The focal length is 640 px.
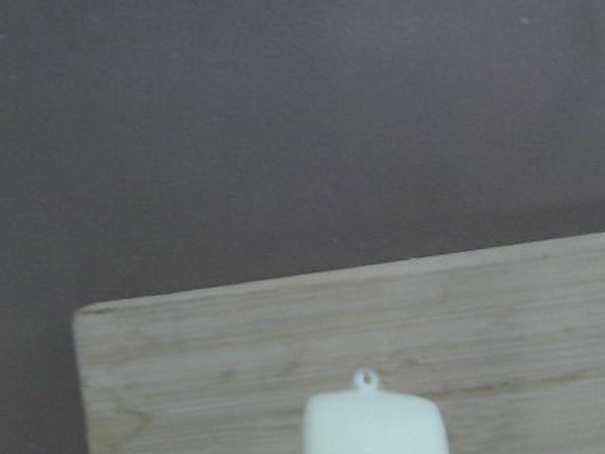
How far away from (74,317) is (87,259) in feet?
0.082

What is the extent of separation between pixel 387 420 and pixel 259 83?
0.114 metres

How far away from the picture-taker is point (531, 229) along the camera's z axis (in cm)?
20.4

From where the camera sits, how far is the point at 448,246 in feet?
0.674

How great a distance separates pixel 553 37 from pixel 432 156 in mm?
56

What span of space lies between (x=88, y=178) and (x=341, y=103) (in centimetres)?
8.8

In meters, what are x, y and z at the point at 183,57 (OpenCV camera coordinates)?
(-0.040, -0.057, 0.214)

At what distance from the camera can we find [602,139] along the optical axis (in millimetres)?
203

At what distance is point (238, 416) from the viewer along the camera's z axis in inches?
7.47

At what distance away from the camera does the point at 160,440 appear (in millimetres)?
191

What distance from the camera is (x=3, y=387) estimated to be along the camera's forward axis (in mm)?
216

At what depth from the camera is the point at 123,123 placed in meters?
0.215

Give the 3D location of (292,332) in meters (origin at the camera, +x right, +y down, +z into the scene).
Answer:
(-0.003, 0.031, 0.190)

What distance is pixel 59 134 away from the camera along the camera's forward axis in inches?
8.51

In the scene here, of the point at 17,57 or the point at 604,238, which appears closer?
the point at 604,238

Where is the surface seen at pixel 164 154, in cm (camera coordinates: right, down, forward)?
(-4.6, -2.4, 21.3)

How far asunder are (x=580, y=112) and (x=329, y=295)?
0.102 metres

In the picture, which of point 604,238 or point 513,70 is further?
point 513,70

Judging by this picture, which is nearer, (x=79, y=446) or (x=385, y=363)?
(x=385, y=363)

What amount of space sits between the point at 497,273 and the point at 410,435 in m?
0.054

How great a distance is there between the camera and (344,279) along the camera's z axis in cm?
19.0
